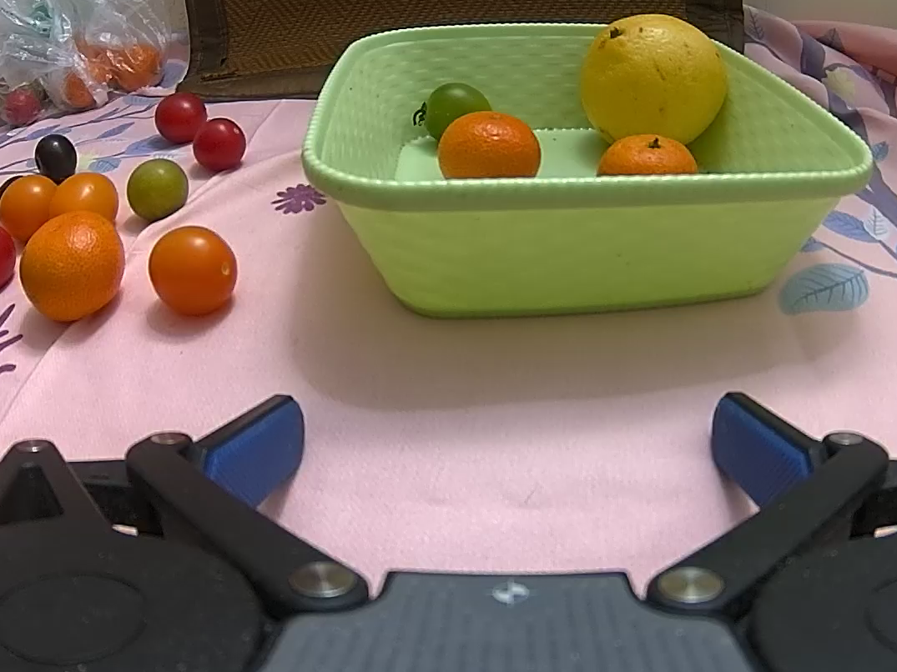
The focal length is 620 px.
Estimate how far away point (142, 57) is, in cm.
38.9
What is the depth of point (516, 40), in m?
0.287
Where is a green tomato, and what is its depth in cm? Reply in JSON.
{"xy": [156, 188], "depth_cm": 22.4}
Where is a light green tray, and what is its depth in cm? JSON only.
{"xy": [564, 241], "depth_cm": 15.9}
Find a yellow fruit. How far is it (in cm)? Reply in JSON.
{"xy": [652, 75], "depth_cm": 23.7}
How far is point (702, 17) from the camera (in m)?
0.357
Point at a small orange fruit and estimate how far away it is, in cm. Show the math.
Pixel: (486, 142)
Edge pixels: (438, 145), (538, 143)
Apparent size = sqrt((538 - 438)^2 + (145 - 143)^2) = 100 px
True size ≈ 3.8 cm
Depth = focal length * true size / apparent size = 620 * 3.8 / 100 = 23.6 cm
